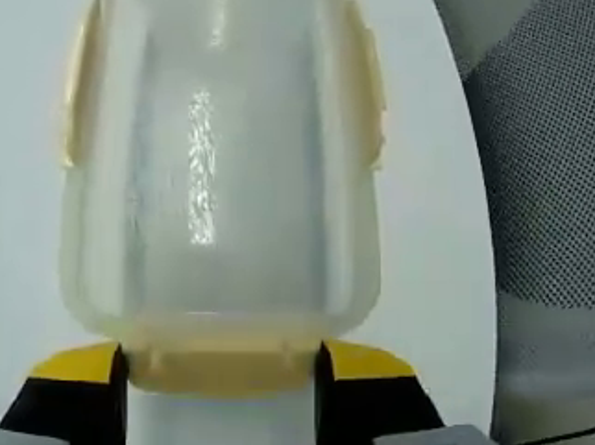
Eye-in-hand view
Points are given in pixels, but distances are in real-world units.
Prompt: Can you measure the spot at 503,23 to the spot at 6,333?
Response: From the spot at 503,23 to the spot at 6,333 it is 430 millimeters.

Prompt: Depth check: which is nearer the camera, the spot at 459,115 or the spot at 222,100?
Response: Between the spot at 459,115 and the spot at 222,100, the one more in the foreground is the spot at 222,100.

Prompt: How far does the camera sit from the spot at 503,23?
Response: The range from the camera to the spot at 503,23 is 265 millimeters.

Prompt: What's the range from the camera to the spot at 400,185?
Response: The z-distance from the camera to the spot at 400,185 is 244 millimeters.

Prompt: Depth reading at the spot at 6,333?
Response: The spot at 6,333 sits 184 millimeters from the camera.

